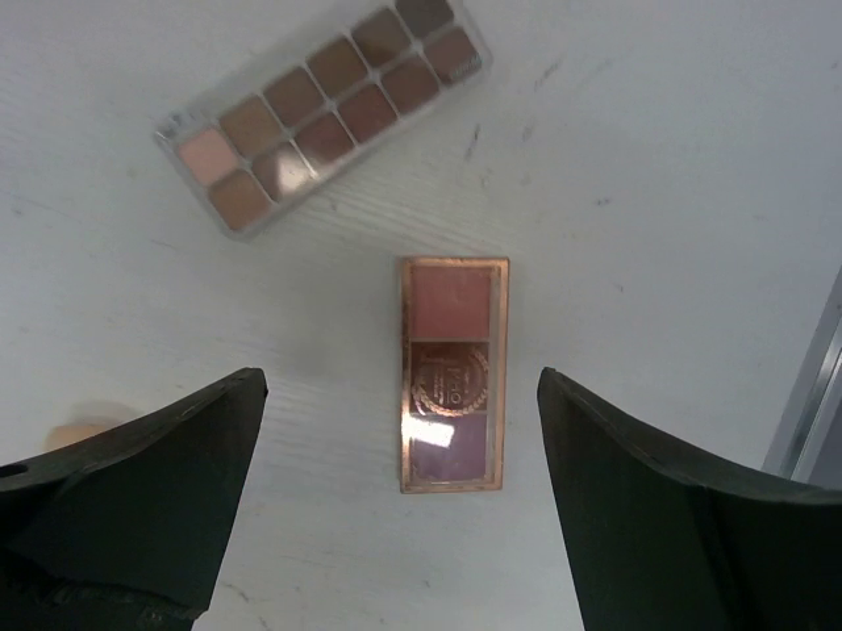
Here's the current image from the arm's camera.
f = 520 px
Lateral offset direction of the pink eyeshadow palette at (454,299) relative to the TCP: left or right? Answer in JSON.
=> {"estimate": "right"}
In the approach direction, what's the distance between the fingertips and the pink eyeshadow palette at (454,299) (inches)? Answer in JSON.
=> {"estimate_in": 2.6}
